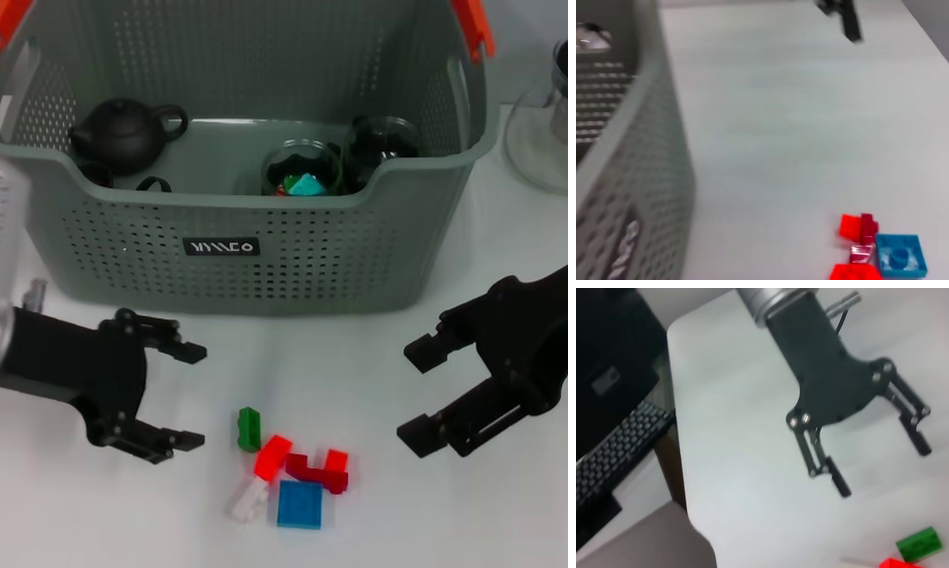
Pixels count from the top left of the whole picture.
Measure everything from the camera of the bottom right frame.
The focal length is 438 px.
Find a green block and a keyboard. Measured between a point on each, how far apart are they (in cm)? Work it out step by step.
Green block: pixel (919, 543), depth ≈ 34.7 cm
Keyboard: pixel (586, 486), depth ≈ 85.8 cm
Difference across the image ≈ 45.0 cm
Depth difference = 85.8 - 34.7 = 51.1 cm
Total distance = √(difference across the image² + depth difference²) = √(45.0² + 51.1²) = 68.1 cm
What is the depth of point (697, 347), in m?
0.66
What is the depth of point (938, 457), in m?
0.40
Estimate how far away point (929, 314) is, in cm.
50.5
